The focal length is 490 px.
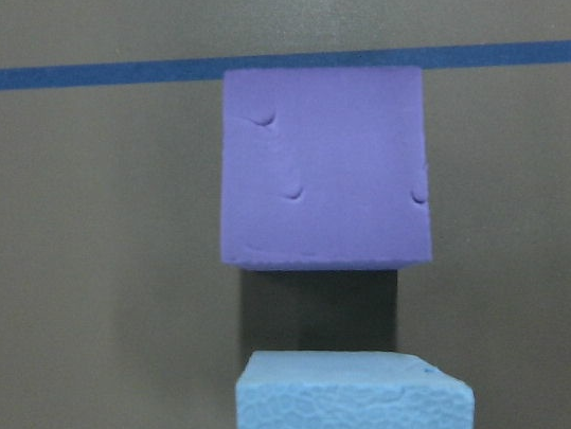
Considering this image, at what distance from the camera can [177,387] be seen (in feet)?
0.64

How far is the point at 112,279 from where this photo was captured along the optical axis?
0.670 ft

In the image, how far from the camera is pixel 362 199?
0.461ft

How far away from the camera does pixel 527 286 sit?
19.3 centimetres

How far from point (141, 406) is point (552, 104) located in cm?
21.0

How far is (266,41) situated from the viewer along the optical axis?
21.6 cm

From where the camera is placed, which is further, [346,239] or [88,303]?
[88,303]

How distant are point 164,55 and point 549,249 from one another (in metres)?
0.18

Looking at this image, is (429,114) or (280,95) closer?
(280,95)

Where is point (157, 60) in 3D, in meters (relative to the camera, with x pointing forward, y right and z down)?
(0.217, -0.056, -0.068)

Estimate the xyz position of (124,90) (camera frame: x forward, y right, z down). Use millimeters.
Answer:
(216, -70, -54)

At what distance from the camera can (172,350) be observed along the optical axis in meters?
0.20

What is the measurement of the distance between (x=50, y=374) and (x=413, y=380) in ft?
0.49

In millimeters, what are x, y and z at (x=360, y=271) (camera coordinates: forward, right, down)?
(198, 31, 23)

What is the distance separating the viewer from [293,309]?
0.20 metres

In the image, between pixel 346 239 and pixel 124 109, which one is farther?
pixel 124 109

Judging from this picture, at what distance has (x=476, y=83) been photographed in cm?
20.7

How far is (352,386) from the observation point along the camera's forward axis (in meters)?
0.12

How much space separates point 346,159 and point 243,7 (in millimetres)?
114

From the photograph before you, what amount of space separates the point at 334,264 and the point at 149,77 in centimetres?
12.7

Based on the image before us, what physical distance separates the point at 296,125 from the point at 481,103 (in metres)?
0.10
